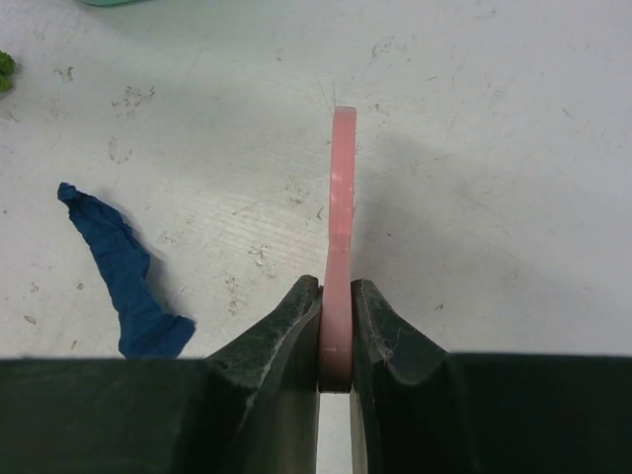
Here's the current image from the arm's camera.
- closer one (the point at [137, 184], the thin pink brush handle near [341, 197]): thin pink brush handle near [341, 197]
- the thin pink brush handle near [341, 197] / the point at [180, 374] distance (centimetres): 14
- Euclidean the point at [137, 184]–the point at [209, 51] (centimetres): 13
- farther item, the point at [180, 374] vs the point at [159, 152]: point at [159, 152]
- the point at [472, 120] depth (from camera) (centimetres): 32
